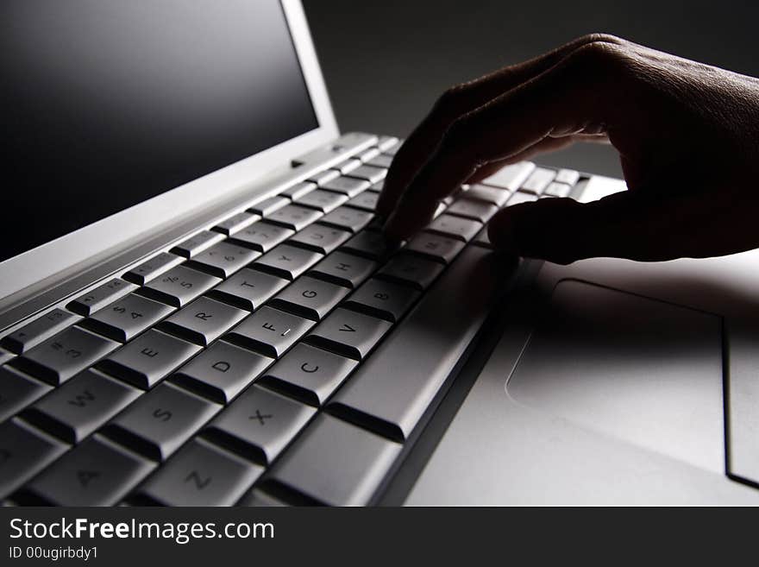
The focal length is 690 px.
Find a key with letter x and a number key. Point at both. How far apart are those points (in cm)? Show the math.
Key with letter x: pixel (260, 424), depth ~ 11.3 cm
Number key: pixel (127, 318), depth ~ 13.4 cm
Gap across the image ~ 3.4 cm
Depth gap = 13.4 - 11.3 = 2.1 cm
Straight-line distance = sqrt(gap across the image**2 + depth gap**2) = sqrt(3.4**2 + 2.1**2) = 4.0 cm
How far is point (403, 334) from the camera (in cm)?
13.5
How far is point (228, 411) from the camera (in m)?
0.116
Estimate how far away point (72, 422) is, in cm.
11.1
